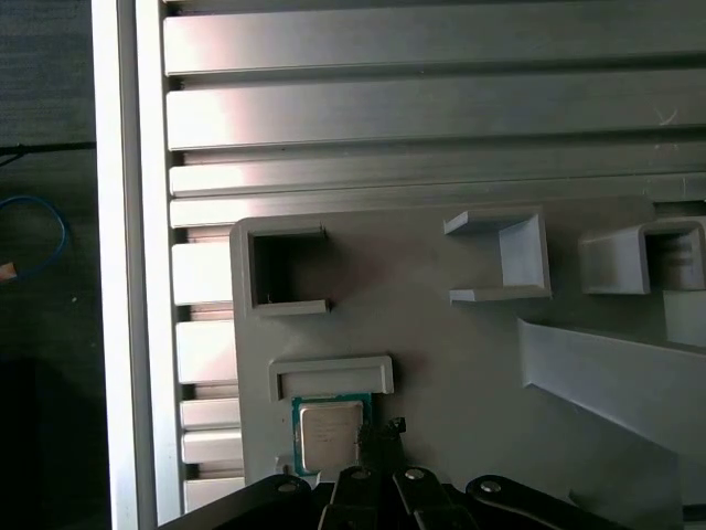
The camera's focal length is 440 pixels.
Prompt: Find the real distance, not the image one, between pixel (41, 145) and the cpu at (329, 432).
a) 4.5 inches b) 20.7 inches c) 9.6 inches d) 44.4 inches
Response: d) 44.4 inches

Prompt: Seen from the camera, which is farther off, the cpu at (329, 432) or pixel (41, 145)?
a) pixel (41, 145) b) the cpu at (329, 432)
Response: a) pixel (41, 145)

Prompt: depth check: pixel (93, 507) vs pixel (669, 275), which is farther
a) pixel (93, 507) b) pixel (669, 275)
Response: a) pixel (93, 507)

